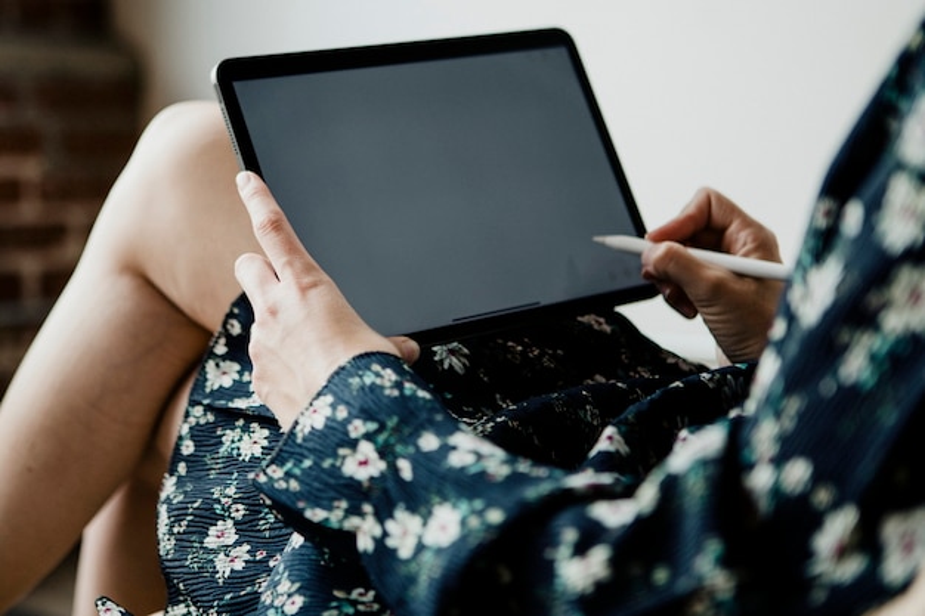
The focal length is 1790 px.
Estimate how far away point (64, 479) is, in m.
1.151
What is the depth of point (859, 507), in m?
0.692
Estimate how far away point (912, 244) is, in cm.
68.4
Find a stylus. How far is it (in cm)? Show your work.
Position in the image: (705, 256)
Edges: (594, 237), (789, 274)
Apparent size = √((789 - 594)² + (274 - 237)²) = 198 px
Real size ≈ 11.3 cm
Distance from the camera = focal length × real size / apparent size = 1790 × 11.3 / 198 = 102.2 cm
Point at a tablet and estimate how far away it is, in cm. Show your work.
Position in the image: (444, 176)
Edges: (216, 90), (653, 291)
Apparent size = √((653 - 216)² + (291 - 90)²) = 481 px
Real size ≈ 27.9 cm
Distance from the camera = focal length × real size / apparent size = 1790 × 27.9 / 481 = 103.8 cm
